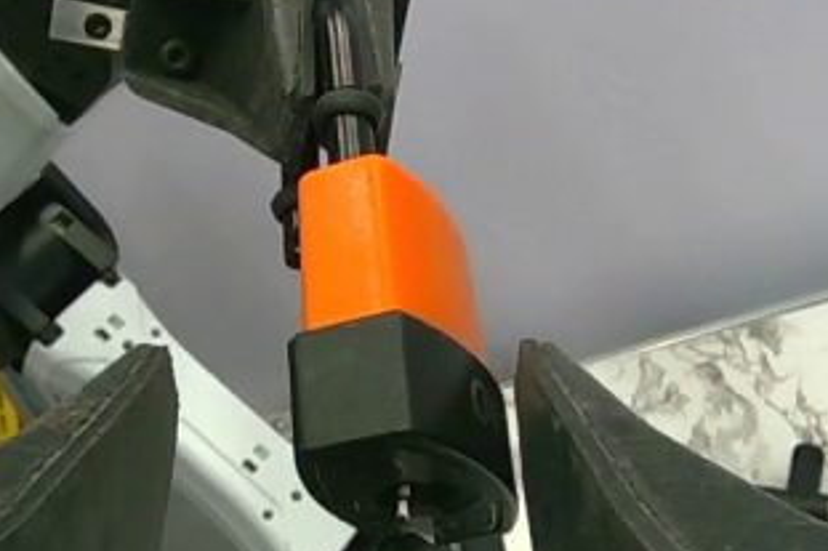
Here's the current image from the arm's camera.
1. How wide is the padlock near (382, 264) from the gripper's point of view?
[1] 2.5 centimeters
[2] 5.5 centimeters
1
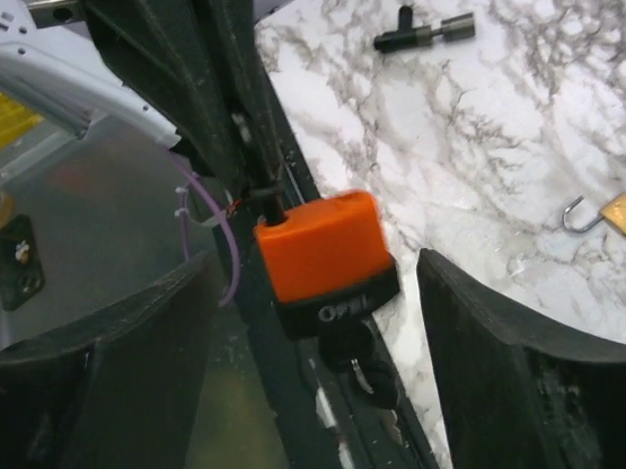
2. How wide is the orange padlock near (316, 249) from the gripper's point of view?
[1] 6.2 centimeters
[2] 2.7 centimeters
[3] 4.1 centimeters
3
